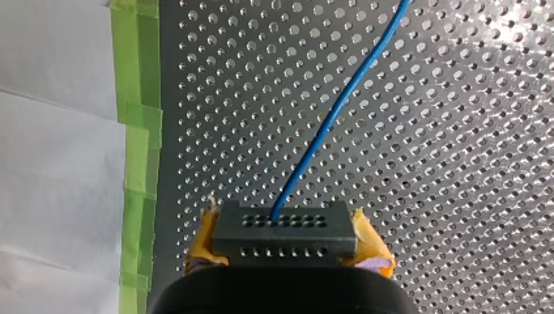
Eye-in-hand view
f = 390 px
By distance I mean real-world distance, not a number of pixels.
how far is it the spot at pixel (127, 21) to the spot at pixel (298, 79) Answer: around 18.1 cm
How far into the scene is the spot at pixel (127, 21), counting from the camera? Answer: around 39.6 cm
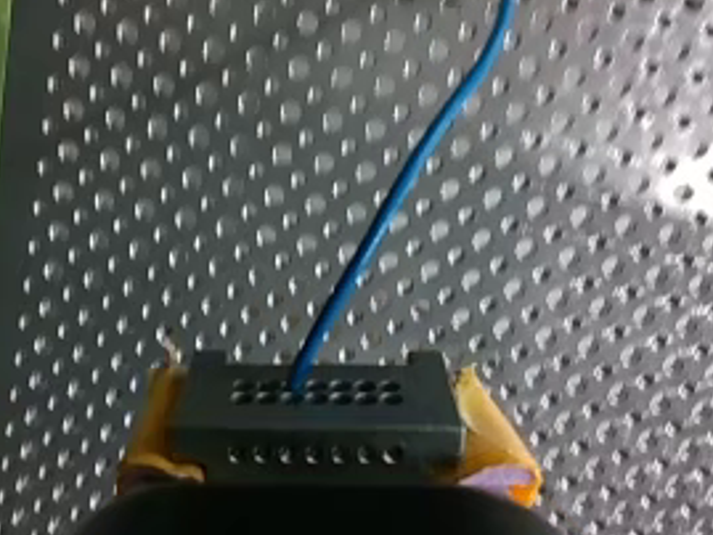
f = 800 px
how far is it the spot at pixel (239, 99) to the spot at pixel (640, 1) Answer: around 17.9 cm
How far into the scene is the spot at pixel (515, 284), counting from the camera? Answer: around 38.4 cm
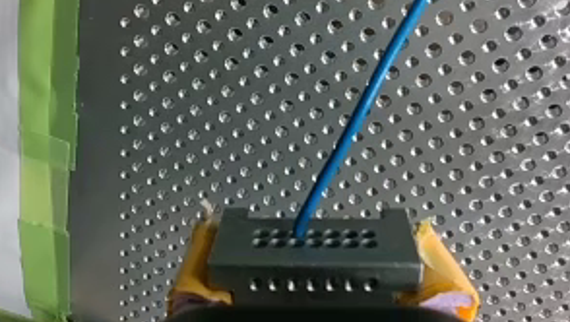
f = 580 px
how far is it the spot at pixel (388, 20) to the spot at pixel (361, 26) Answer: around 1.6 cm
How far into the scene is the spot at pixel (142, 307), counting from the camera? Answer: around 52.1 cm
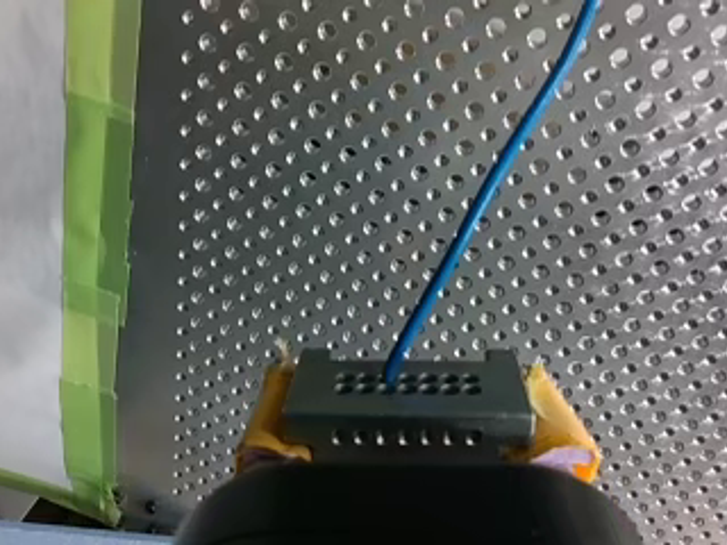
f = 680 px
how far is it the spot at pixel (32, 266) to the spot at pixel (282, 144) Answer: around 20.3 cm
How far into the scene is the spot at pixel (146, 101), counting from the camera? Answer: around 38.2 cm
